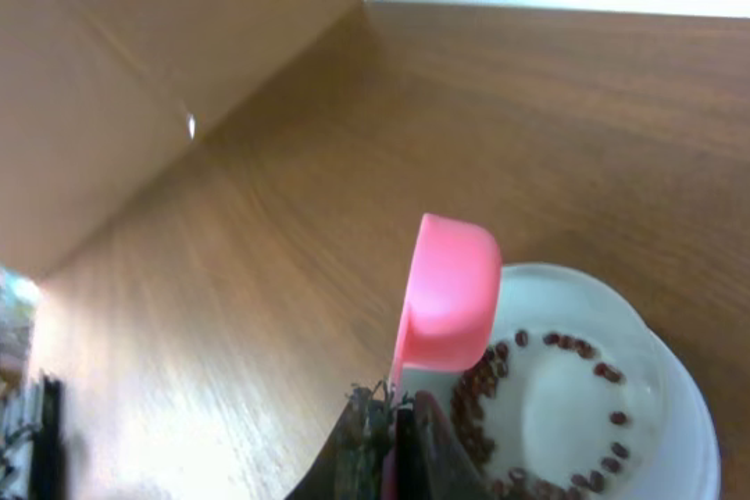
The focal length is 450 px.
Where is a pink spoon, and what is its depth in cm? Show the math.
Pixel: (450, 304)
Endpoints: (437, 369), (466, 222)
Apparent span = √((466 − 437)² + (369 − 222)²) = 150 px
Real span ≈ 4.1 cm
Depth = focal length × real span / apparent span = 450 × 4.1 / 150 = 12.3 cm
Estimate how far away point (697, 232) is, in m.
0.287
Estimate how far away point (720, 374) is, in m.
0.235
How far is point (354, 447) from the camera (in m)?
0.069
